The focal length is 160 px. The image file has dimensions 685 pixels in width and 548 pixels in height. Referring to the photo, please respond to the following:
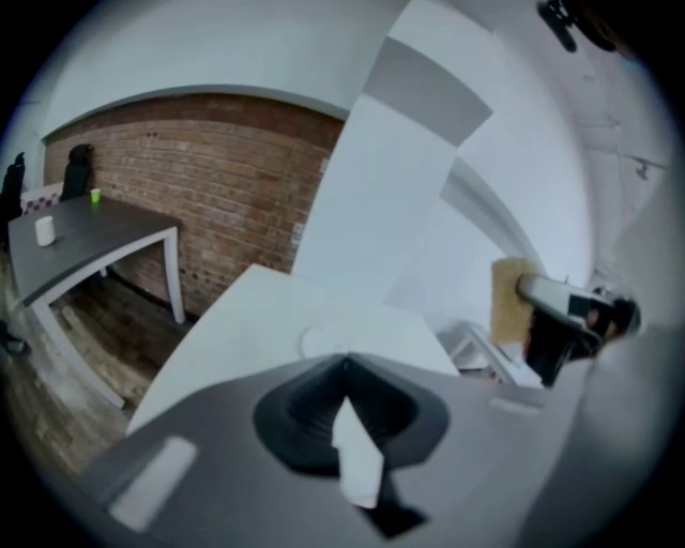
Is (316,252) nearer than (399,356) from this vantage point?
No

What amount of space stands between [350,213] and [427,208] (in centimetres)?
29.5

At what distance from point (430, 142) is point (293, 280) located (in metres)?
0.716

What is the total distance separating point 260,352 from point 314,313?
0.206 meters

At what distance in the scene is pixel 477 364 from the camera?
1552 mm

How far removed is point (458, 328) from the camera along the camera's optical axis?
119.8cm

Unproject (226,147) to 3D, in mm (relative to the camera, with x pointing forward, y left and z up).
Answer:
(517, 530, 577)

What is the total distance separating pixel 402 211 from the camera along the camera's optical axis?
1.783ft

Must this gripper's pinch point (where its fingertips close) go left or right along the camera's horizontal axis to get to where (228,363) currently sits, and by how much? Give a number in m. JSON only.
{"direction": "left", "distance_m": 0.225}

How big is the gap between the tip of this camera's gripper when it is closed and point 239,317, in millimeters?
353

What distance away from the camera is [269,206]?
0.664 m

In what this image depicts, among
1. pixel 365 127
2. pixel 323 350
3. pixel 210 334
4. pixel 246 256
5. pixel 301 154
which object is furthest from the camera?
pixel 246 256

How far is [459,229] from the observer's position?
803 millimetres

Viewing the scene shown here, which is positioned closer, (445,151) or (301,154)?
(445,151)

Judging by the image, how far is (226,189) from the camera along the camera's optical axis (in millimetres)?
602

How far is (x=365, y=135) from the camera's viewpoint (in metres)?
0.426

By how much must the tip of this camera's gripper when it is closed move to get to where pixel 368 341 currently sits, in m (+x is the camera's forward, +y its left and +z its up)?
(0.351, -0.067, -0.149)

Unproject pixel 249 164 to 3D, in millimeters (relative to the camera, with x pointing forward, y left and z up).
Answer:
(572, 415, 489)

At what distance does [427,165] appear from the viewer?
47.5 centimetres

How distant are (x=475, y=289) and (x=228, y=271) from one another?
1.659 metres

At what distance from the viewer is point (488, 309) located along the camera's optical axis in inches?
45.71

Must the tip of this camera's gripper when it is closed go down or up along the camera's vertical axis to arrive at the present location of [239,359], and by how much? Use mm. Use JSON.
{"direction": "down", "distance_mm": 112}

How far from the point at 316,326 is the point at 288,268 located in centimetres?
46.2

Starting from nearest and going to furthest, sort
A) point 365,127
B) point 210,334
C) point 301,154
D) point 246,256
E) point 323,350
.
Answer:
point 210,334 < point 323,350 < point 365,127 < point 301,154 < point 246,256

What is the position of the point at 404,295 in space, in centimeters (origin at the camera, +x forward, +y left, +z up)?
(96.8, -37.5, -13.2)

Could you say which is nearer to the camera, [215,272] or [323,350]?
[323,350]

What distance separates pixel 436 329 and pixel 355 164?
1267 millimetres
